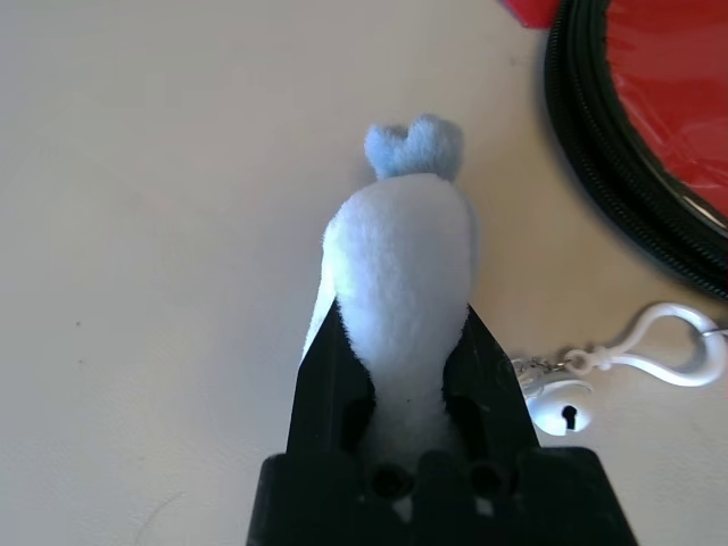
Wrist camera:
The small bell near (x=560, y=407) — depth, in centimeters? Return JSON. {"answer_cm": 13}
Judge whether the white fluffy toy near (x=397, y=284) lies more than 6 cm away from the camera. Return JSON. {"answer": true}
Give the depth of the spot at (x=663, y=385) relative to the camera. I need it in centimeters. Return JSON. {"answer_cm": 14}
